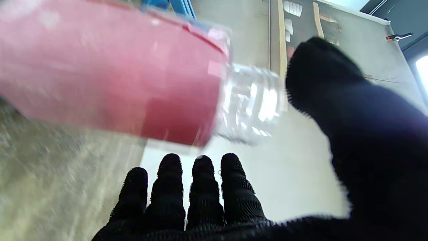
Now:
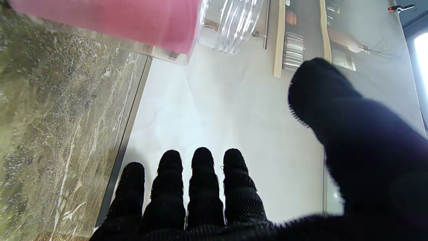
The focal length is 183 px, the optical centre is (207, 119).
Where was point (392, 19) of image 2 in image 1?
[392, 48]
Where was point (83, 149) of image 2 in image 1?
[88, 214]
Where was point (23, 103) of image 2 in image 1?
[27, 197]
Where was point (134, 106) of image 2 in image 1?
[141, 149]
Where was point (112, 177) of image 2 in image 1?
hidden
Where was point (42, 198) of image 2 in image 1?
out of view
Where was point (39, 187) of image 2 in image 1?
out of view
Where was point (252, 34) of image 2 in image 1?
hidden
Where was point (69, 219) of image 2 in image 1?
out of view
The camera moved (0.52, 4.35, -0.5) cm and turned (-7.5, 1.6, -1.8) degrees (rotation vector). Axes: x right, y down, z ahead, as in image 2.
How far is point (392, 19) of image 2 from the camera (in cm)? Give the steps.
Match in image 1: (392, 48)
Lens distortion: too large to triangulate
Depth ≈ 85.2 cm
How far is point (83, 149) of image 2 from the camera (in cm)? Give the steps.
Match in image 1: (88, 214)
Lens distortion: small
Corrected for the turn = (88, 214) rotated by (7.5, -1.6, 1.8) degrees = (85, 183)
Shift in y = 183 − 149 = 34 px
Pixels from centre = 183 − 119 = 64 px
Depth = (focal length × move down − pixels from centre × move ahead) / shift = (183 × 4.35 − 64 × (-0.5)) / 34 = (796.05 − (-32)) / 34 = 828.05 / 34 = 24.4 cm
